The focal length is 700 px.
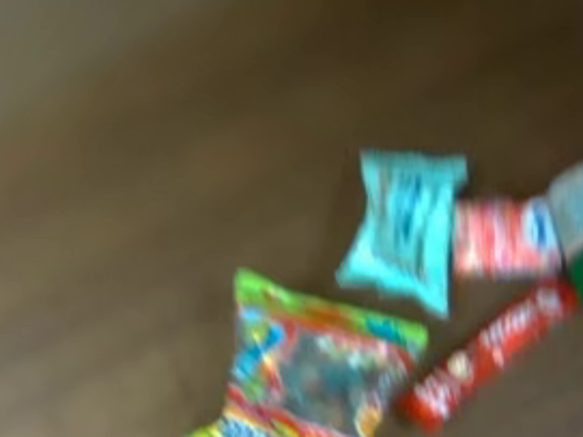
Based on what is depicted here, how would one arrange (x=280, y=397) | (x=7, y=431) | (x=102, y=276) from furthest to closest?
(x=102, y=276)
(x=7, y=431)
(x=280, y=397)

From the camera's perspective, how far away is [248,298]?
0.52m

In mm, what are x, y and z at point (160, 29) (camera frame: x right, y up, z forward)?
(-136, 195, 718)

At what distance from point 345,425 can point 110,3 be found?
0.44 m

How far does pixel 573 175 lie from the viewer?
21.73 inches

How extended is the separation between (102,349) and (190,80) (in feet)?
0.92

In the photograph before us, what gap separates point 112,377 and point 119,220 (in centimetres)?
14.6

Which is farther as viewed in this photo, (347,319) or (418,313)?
(418,313)

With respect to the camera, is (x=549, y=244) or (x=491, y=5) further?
(x=491, y=5)

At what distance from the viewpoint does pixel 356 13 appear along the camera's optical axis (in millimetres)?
713

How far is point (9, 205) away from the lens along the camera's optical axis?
63.5cm

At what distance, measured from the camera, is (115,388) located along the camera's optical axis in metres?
0.55

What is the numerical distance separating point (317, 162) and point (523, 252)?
0.18 m

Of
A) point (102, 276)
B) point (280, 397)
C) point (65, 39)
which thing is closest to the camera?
point (280, 397)

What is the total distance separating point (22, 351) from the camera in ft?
1.86

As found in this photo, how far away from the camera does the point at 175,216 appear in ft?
2.03

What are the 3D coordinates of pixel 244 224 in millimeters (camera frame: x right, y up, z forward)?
(-43, -6, 613)

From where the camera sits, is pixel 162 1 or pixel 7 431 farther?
pixel 162 1

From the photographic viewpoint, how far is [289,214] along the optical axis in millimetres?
615

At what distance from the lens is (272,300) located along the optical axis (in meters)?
0.52

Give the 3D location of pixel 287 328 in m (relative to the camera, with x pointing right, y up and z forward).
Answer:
(-0.004, -0.080, 0.512)

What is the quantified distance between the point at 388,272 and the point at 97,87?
348 millimetres

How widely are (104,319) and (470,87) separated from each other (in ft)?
1.25
